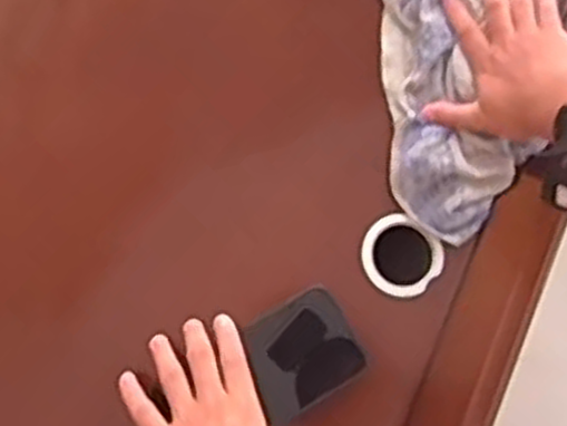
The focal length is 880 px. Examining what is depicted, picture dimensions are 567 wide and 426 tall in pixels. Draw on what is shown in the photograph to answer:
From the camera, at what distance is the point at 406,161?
0.690 meters

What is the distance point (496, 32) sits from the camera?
0.677 meters

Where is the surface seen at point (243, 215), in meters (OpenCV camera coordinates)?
(-0.034, 0.001, 0.750)

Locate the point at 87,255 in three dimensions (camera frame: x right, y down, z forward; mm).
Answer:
(-159, 33, 723)

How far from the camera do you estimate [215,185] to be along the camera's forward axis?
742 millimetres

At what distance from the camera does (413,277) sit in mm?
697

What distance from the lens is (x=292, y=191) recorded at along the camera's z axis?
0.755 meters

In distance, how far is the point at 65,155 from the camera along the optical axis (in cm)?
71.2

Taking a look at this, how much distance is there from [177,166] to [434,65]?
0.749 feet

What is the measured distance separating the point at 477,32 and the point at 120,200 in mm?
319

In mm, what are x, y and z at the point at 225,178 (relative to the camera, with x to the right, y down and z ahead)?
(-49, -30, 743)

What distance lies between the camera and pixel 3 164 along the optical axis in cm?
70.3

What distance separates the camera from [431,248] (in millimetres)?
698

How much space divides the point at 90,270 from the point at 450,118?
1.034 feet

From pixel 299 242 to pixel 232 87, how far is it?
14.4 cm

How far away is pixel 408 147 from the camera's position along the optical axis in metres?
0.691
